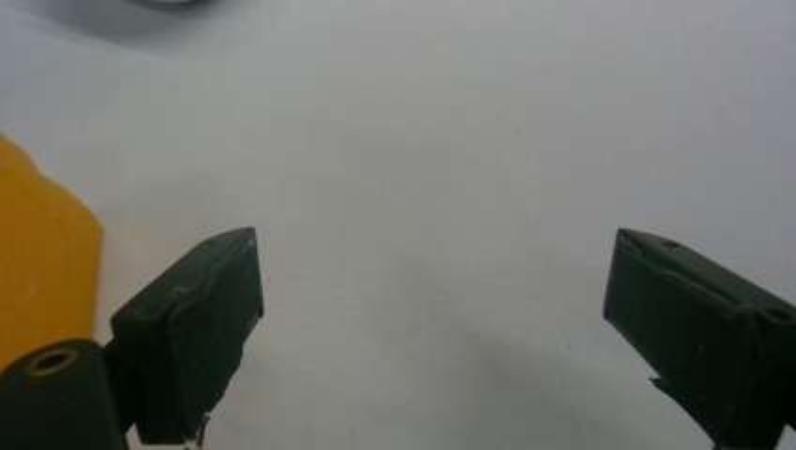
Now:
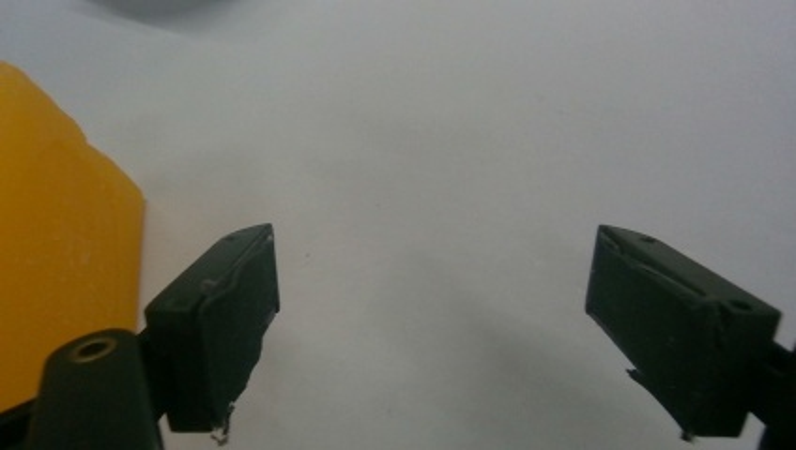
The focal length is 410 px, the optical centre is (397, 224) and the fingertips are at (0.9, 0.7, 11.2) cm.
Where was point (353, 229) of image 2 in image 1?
[332, 243]
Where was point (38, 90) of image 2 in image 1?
out of view
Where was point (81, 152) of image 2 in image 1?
[31, 182]
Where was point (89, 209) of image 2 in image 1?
[38, 239]
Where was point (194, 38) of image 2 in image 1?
[165, 58]
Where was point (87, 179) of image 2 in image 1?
[36, 209]
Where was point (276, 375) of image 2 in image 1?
[252, 391]
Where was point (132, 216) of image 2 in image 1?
[87, 245]
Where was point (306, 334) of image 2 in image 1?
[284, 349]
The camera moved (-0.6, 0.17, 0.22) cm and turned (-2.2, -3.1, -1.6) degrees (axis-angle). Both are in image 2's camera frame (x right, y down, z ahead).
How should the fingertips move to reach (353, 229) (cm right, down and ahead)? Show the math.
In image 1: (332, 243)
Lens distortion: small
Without the rotation = (332, 243) rotated by (2.2, 3.1, 1.6) degrees = (354, 226)
Disparity in y = 226 - 229 = -3 px, too small to triangulate
Estimated depth ≈ 15.7 cm
Right of the camera = (x - centre x) · depth / focal length = (353 - 397) · 15.7 / 410 = -1.7 cm
Down from the camera = (y - centre y) · depth / focal length = (229 - 224) · 15.7 / 410 = 0.2 cm
Offset = (right, down, depth) - fingertips = (-1.7, 0.2, 15.7) - (0.9, 0.7, 11.2) = (-2.6, -0.5, 4.5) cm
Between the fingers? no
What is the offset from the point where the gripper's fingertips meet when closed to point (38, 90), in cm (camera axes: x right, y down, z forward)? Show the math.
In image 1: out of view, so can't triangulate
Estimated depth ≈ 11.9 cm
Right of the camera = (x - centre x) · depth / focal length = (38 - 397) · 11.9 / 410 = -10.4 cm
Down from the camera = (y - centre y) · depth / focal length = (90 - 224) · 11.9 / 410 = -3.9 cm
Offset = (right, down, depth) - fingertips = (-10.4, -3.9, 11.9) - (0.9, 0.7, 11.2) = (-11.3, -4.6, 0.7) cm
Between the fingers? no
